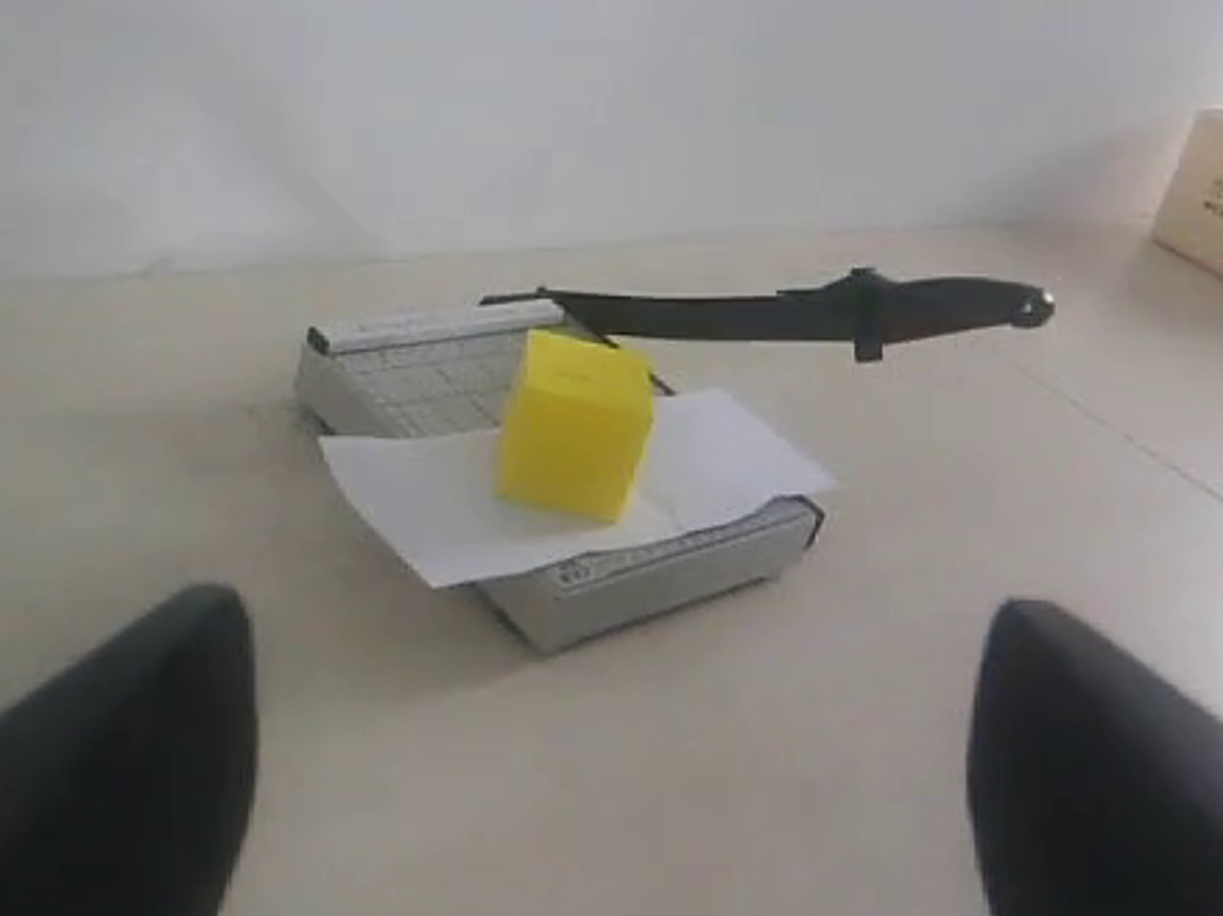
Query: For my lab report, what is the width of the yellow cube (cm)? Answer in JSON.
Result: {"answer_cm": 6.5}
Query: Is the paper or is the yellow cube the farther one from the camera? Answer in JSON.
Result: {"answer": "paper"}
